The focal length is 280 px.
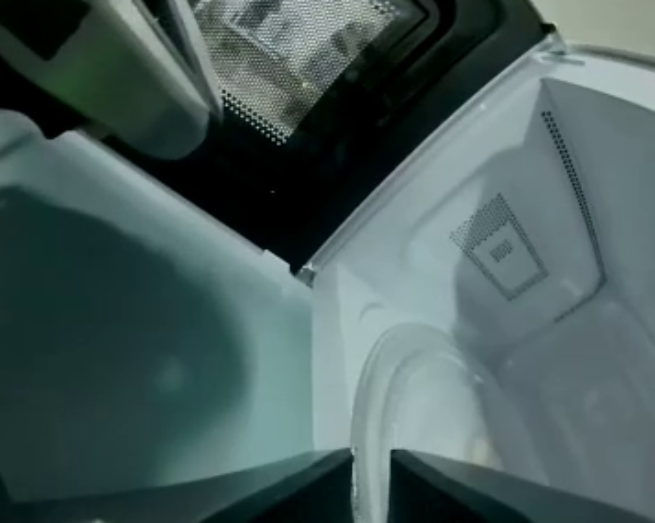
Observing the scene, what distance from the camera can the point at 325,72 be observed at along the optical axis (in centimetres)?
16.3

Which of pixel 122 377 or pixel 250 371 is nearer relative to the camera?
pixel 122 377

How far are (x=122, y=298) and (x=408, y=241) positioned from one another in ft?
0.604

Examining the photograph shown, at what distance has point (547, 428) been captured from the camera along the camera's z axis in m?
0.210

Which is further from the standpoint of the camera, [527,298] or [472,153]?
[527,298]

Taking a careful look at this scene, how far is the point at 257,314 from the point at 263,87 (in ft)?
0.483

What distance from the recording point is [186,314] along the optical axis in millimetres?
154

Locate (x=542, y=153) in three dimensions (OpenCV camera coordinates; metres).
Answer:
(0.137, -0.079, 0.151)

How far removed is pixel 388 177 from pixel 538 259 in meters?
0.186

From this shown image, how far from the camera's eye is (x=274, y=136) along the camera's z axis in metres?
0.184

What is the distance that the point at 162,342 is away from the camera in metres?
0.134

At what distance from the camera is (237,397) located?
13.9 centimetres

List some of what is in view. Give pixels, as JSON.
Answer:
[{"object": "glass turntable plate", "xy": [408, 388]}]

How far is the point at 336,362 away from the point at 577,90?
0.626 feet

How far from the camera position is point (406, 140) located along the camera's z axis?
0.545 ft

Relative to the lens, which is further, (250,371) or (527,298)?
(527,298)

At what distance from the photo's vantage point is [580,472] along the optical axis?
15.4 centimetres

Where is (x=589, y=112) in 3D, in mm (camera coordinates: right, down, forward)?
(128, -85, 101)
